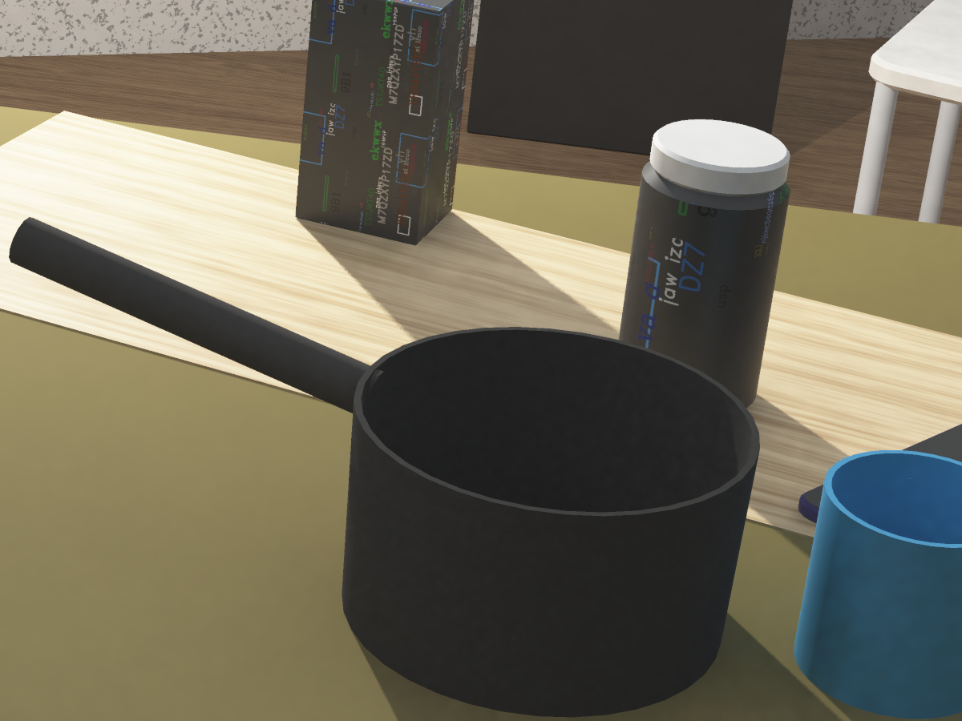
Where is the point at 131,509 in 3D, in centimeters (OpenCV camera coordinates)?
(-15.7, 6.7, 116.2)

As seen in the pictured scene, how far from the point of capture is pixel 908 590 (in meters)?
1.047

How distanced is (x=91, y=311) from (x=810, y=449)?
0.376 m

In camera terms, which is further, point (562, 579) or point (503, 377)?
point (503, 377)

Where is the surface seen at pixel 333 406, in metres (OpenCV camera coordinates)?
(-0.072, 0.023, 1.275)

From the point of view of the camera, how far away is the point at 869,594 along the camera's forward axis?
3.460ft

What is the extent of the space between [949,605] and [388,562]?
22.8cm

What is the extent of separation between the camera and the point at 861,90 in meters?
4.404

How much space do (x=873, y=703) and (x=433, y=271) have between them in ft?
1.476

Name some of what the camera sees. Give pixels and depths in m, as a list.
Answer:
- pot [514, 438]: 1.173 m
- jar [708, 248]: 1.251 m

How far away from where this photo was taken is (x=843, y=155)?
13.471 ft

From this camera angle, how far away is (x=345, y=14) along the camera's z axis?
4.660 feet

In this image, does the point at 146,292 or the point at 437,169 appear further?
the point at 437,169

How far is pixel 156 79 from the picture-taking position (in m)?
4.095

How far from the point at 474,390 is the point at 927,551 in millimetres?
226

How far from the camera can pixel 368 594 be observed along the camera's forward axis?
1.067m

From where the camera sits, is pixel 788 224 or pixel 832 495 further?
pixel 788 224

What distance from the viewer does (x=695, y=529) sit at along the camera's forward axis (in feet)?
3.376
